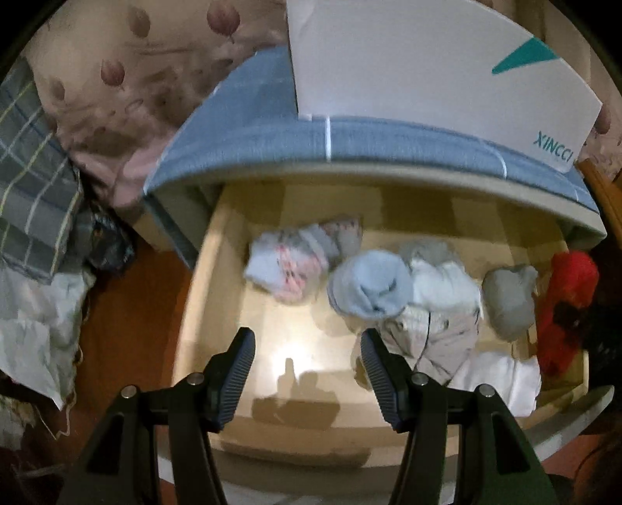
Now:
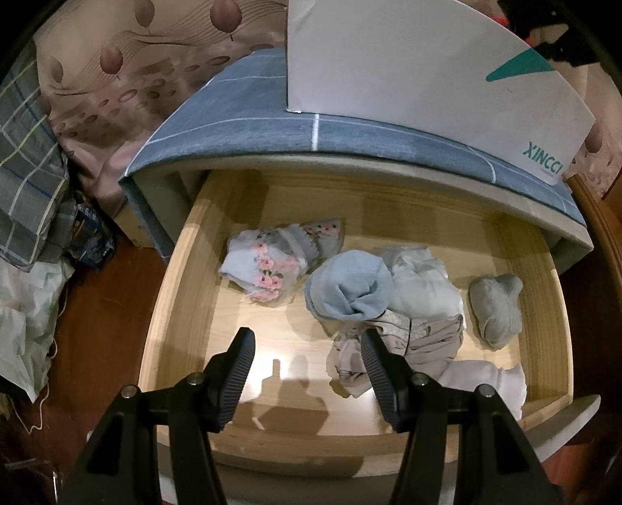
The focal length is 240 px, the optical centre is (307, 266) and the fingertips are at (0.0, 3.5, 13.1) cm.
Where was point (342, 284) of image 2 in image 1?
[362, 284]
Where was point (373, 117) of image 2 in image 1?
[385, 117]
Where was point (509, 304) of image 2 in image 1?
[523, 295]
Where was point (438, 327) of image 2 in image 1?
[456, 320]
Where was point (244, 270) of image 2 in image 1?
[268, 273]
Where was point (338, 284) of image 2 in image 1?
[358, 283]
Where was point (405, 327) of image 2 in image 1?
[424, 321]
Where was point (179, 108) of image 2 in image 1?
[190, 119]
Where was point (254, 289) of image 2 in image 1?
[278, 290]
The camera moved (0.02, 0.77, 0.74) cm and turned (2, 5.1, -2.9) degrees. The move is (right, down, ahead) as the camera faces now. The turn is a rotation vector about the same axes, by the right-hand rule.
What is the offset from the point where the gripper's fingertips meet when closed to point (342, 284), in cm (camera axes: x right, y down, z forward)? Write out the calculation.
Match in image 1: (362, 284)
Lens distortion: small
Without the rotation = (362, 284) rotated by (-2, -5.1, 2.9) degrees = (339, 294)
Shift in y = 294 − 284 = 10 px
Pixels from centre = 294 − 266 = 28 px
Depth = (focal length × move down − pixels from centre × move ahead) ÷ shift = (240 × 0.77 − 28 × 0.74) ÷ 10 = (184.8 − 20.72) ÷ 10 = 164.08 ÷ 10 = 16.4 cm
Right of the camera = (x − centre x) × depth ÷ focal length = (342 − 307) × 16.4 ÷ 240 = 2.4 cm
Down from the camera = (y − centre y) × depth ÷ focal length = (284 − 266) × 16.4 ÷ 240 = 1.2 cm
Offset = (right, down, depth) − fingertips = (2.4, 1.2, 16.4) − (0.0, 3.5, 13.1) = (2.4, -2.3, 3.3) cm
Would the fingertips close on that exact spot? no
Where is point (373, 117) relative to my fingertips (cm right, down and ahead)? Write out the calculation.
Match in image 1: (385, 117)
Lens distortion: large, but it mostly cancels out here
Without the rotation = (385, 117) rotated by (-2, -5.1, 2.9) degrees = (368, 135)
Shift in y = 135 − 117 = 18 px
Pixels from centre = 135 − 266 = -131 px
Depth = (focal length × move down − pixels from centre × move ahead) ÷ shift = (240 × 0.77 − (-131) × 0.74) ÷ 18 = (184.8 − (-96.94)) ÷ 18 = 281.74 ÷ 18 = 15.7 cm
Right of the camera ≈ 5.2 cm
Down from the camera ≈ -11.8 cm
Offset = (right, down, depth) − fingertips = (5.2, -11.8, 15.7) − (0.0, 3.5, 13.1) = (5.2, -15.3, 2.6) cm
Would the fingertips close on that exact spot? no
